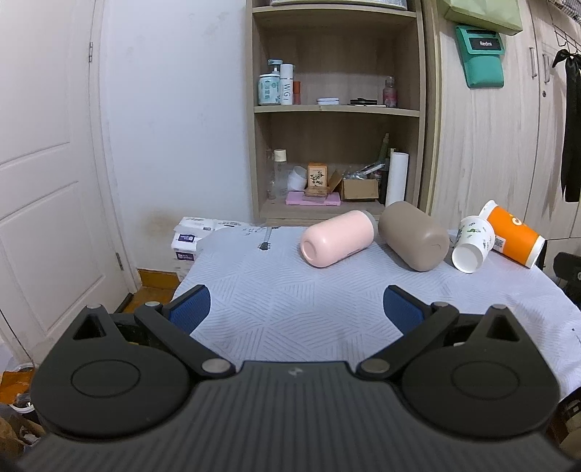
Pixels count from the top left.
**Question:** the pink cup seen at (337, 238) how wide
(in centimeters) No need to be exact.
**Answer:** 6 cm

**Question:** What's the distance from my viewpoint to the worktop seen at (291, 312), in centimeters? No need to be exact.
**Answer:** 29 cm

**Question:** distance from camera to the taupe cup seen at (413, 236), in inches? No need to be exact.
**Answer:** 13 in

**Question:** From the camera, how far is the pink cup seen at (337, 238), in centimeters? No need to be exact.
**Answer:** 37 cm

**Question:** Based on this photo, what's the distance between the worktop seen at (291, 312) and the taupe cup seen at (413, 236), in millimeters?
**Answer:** 191 mm

